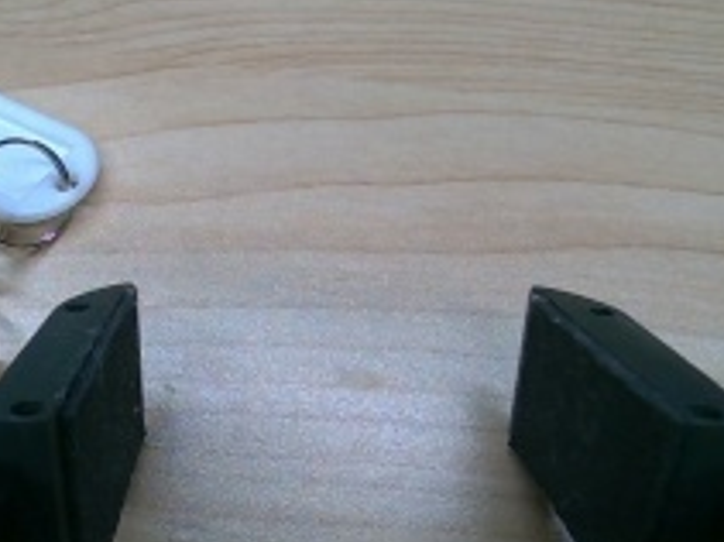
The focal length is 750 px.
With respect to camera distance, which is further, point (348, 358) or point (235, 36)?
point (235, 36)

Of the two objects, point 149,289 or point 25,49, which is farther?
point 25,49

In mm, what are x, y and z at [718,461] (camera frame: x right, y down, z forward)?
(31, 17, 68)

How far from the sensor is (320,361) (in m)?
0.112

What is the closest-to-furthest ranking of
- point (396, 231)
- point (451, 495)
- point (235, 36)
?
point (451, 495) < point (396, 231) < point (235, 36)

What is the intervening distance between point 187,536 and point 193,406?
1.9 centimetres

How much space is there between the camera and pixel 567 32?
0.520 ft

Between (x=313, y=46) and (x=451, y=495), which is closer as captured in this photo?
(x=451, y=495)

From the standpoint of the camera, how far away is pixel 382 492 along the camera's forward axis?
0.338ft

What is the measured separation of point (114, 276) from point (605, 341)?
0.243 feet

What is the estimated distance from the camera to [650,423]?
70 mm

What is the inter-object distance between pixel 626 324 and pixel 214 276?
62 millimetres

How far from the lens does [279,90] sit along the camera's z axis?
14.2cm

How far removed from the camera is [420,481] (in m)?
0.104

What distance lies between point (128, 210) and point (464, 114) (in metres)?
0.064

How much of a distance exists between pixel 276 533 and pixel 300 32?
0.322 feet

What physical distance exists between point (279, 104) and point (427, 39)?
0.035m

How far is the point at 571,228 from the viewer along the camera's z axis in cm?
13.1

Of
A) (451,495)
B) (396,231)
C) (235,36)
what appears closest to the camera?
(451,495)

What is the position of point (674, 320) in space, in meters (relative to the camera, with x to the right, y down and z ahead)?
(0.049, 0.008, 0.124)

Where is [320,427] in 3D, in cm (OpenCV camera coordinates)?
(-0.6, 2.3, 10.7)

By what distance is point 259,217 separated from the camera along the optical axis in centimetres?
12.5

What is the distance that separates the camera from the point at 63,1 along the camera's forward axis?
0.150 metres
